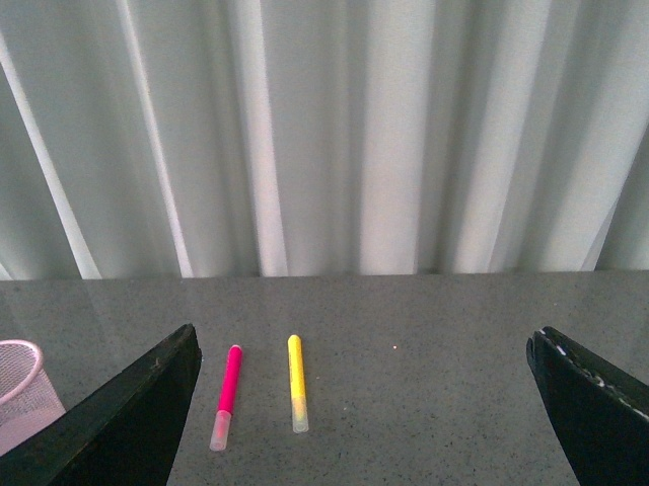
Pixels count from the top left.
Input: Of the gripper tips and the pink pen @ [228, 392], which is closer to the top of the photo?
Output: The gripper tips
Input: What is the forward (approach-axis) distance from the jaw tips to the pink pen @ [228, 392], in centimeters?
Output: Roughly 22.2 centimeters
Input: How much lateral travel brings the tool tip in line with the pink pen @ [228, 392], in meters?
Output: 0.113 meters left
